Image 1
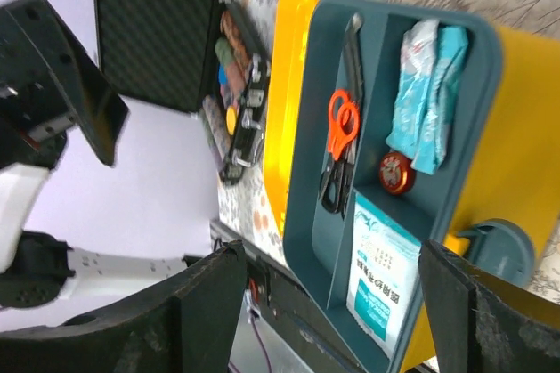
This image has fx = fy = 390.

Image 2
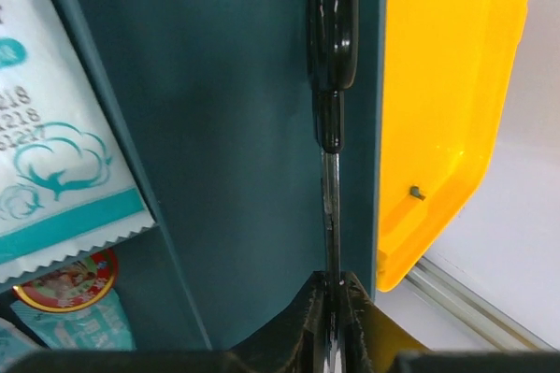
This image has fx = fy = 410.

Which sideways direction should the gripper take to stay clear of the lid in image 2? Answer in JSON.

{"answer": "right"}

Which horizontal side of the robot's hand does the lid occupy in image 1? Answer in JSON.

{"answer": "right"}

